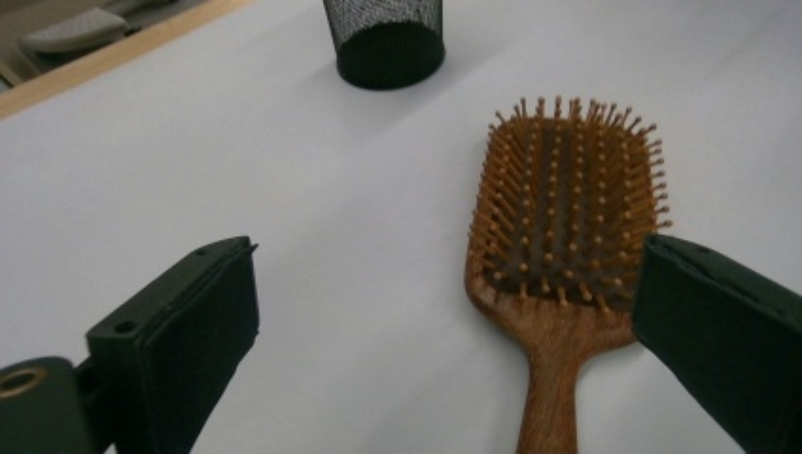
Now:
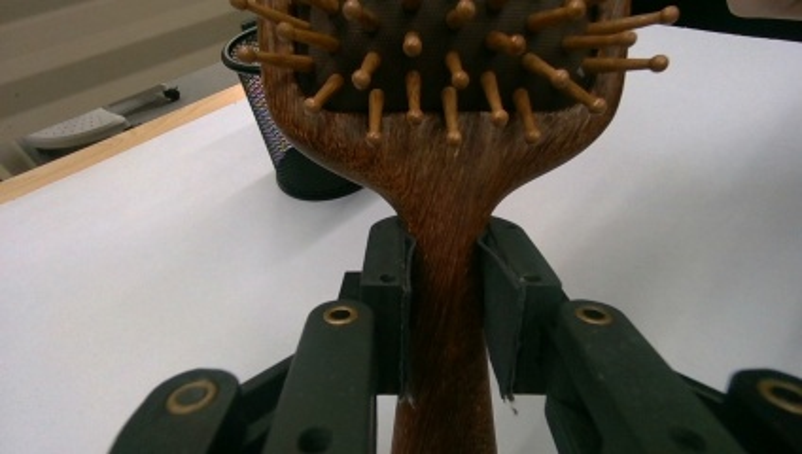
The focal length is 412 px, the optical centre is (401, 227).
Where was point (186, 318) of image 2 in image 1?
[270, 199]
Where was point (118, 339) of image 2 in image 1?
[208, 217]
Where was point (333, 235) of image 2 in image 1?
[402, 124]
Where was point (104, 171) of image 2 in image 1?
[152, 62]
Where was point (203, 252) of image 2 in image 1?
[273, 140]
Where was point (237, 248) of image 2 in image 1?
[307, 136]
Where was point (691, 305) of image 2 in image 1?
[760, 190]
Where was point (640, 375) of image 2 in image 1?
on the gripper
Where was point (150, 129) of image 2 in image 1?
[185, 21]
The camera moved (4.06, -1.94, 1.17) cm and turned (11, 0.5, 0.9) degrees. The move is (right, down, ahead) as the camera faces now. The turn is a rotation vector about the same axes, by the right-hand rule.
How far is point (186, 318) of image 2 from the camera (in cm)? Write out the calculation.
Match in image 1: (270, 199)
Lens distortion: small
With the camera's turn undone = (270, 199) rotated by (-11, -0.5, -0.9) degrees = (265, 281)
Shift in x = 265 - 186 = 79 px
Pixels from centre = 265 - 401 = -136 px
Depth = (focal length * move right - pixels from centre * move ahead) / shift = (412 * 4.06 - (-136) * 1.17) / 79 = (1672.72 - (-159.12)) / 79 = 1831.84 / 79 = 23.2 cm
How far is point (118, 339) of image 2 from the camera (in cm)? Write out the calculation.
Match in image 1: (208, 217)
Lens distortion: small
With the camera's turn undone = (208, 217) rotated by (-11, -0.5, -0.9) degrees = (201, 300)
Shift in x = 201 - 118 = 83 px
Pixels from centre = 201 - 401 = -200 px
Depth = (focal length * move right - pixels from centre * move ahead) / shift = (412 * 4.06 - (-200) * 1.17) / 83 = (1672.72 - (-234)) / 83 = 1906.72 / 83 = 23.0 cm
